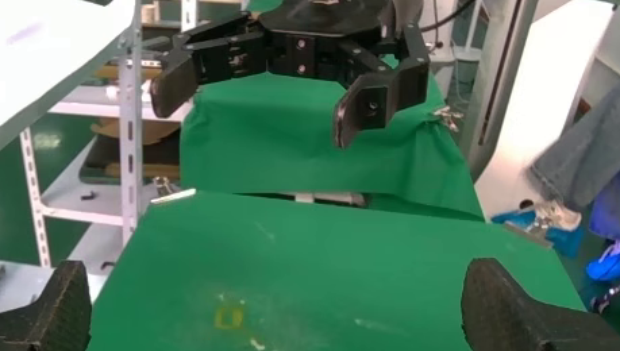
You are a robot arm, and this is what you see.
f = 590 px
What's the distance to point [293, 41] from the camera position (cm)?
35.5 cm
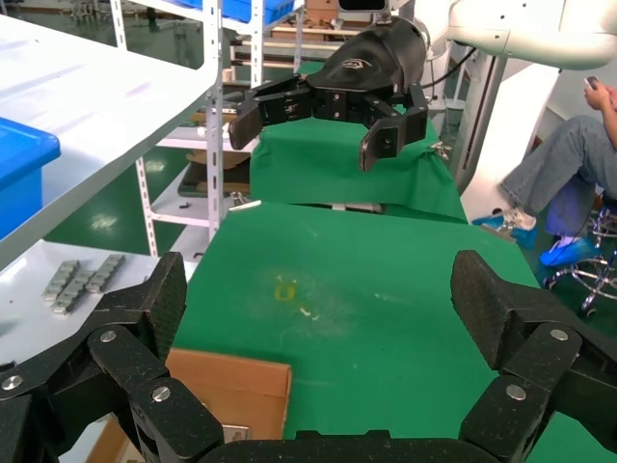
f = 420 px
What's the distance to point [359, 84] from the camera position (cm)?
34.3 cm
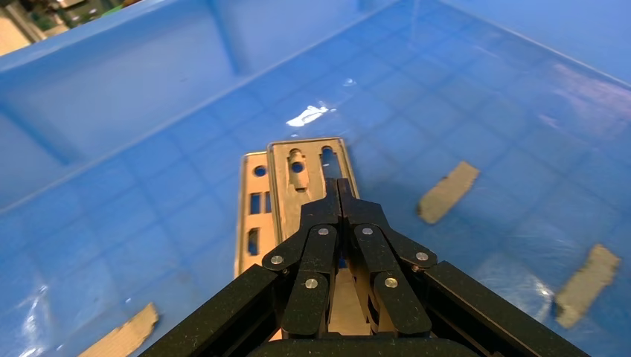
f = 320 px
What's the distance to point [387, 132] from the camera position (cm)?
22.7 cm
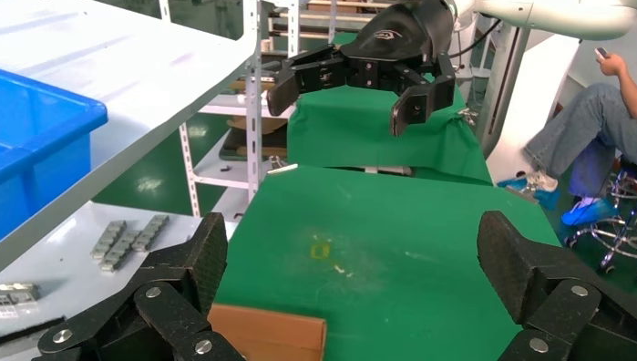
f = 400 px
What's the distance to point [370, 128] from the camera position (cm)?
138.0 cm
